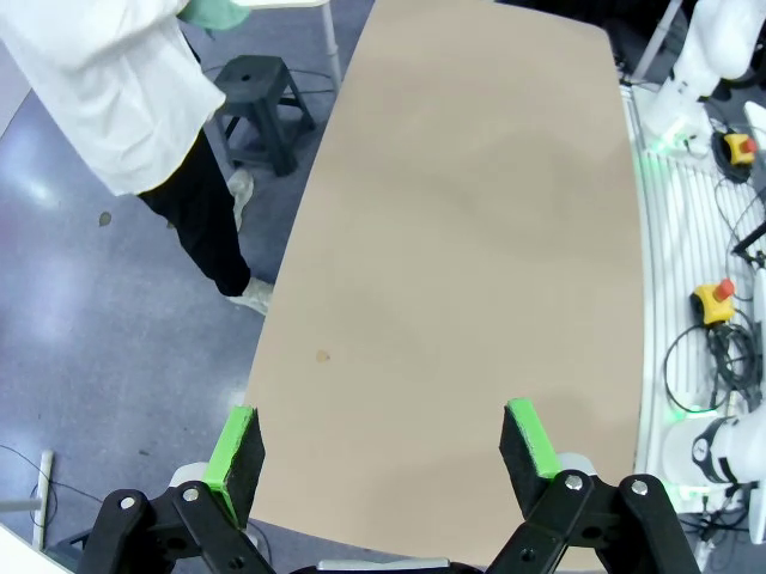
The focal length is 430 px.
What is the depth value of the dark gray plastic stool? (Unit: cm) 143.8
